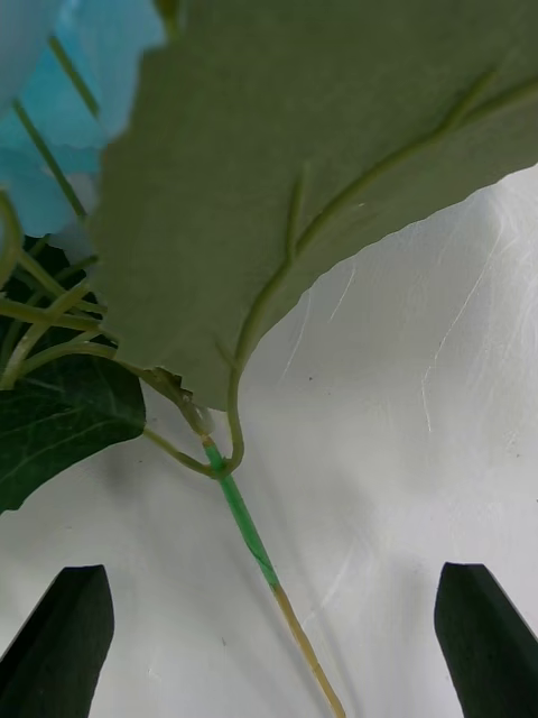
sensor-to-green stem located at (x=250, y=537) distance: 4.9 in
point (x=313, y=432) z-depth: 4.6 in
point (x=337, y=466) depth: 4.7 in
